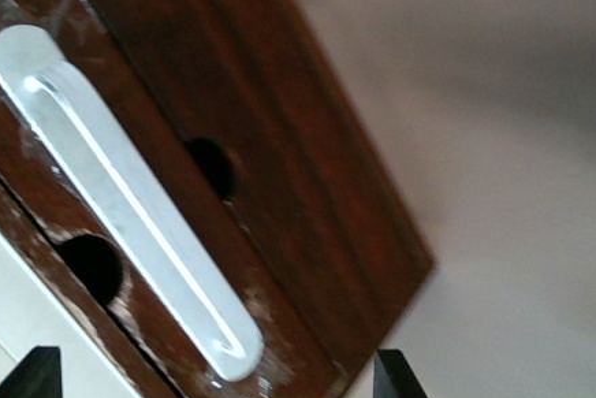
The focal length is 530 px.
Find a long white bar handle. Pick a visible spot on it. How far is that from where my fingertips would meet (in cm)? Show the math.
Where the fingertips would meet: pixel (214, 329), depth ≈ 16.3 cm
Long white bar handle: pixel (120, 200), depth ≈ 25.8 cm
Forward = object depth - fingertip depth = 25.8 - 16.3 = 9.5 cm
Right of the fingertips ≈ -5.3 cm
Down from the fingertips ≈ -3.2 cm
Straight-line distance = sqrt(forward^2 + right^2 + down^2) = sqrt(9.5^2 + (-5.3)^2 + (-3.2)^2) = 11.3 cm
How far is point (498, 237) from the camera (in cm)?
36.0
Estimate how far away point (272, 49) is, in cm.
33.4
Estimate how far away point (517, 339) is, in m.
0.42
